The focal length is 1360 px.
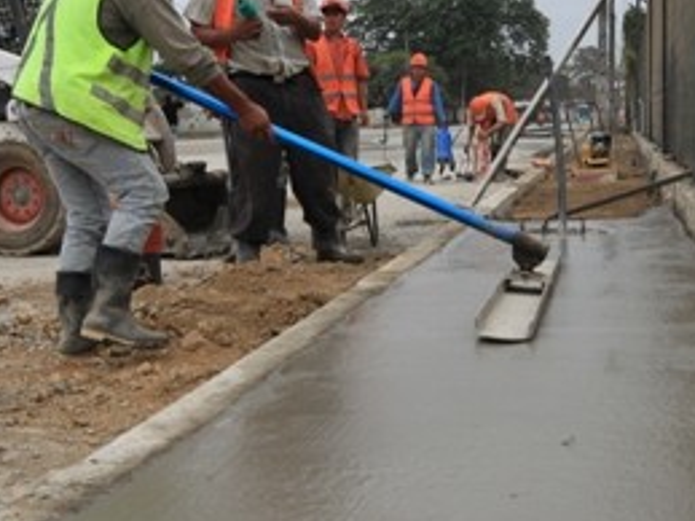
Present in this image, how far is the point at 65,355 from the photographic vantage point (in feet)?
16.6

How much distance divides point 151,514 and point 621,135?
26557 millimetres

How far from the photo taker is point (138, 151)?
491 cm

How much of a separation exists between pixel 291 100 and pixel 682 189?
306cm

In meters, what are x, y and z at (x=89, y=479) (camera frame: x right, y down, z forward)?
(-0.56, 0.47, 2.95)

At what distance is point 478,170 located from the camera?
20.1m

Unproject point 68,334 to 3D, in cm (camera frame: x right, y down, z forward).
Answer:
(-103, 27, 502)

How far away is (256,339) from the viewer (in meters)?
5.28

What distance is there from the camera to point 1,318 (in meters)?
6.17

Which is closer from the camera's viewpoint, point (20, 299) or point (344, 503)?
point (344, 503)

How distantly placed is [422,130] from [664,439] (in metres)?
14.7

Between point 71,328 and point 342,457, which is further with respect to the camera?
point 71,328

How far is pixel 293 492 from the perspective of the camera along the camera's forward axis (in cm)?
293

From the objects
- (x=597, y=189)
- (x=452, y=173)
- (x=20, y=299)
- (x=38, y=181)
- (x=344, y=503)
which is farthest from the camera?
(x=452, y=173)

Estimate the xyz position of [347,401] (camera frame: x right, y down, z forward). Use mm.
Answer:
(0, 383, 3697)

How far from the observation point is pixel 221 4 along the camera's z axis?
688cm

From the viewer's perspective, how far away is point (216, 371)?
15.1ft

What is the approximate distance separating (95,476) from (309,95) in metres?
4.61

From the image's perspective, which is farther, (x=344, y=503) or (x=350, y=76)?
(x=350, y=76)

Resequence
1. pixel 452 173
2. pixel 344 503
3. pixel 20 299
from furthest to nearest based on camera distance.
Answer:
pixel 452 173, pixel 20 299, pixel 344 503

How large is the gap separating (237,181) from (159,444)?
14.4 feet

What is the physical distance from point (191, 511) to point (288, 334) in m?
1.83

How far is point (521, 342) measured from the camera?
14.5 ft
